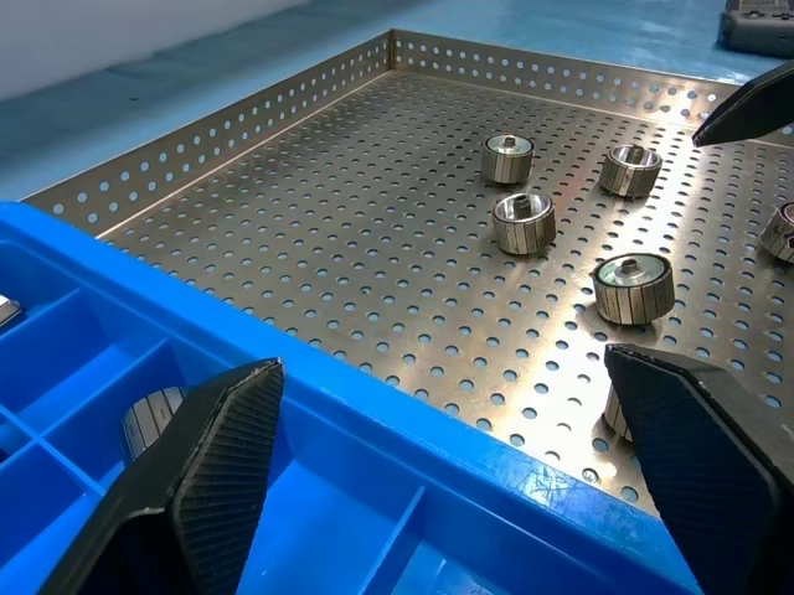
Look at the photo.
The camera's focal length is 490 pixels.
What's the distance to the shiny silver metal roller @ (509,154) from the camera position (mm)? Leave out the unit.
335
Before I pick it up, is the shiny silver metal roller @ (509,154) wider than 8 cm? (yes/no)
No
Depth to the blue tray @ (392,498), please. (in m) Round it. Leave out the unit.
0.16
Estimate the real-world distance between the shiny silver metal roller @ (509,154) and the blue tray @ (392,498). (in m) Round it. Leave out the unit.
0.25
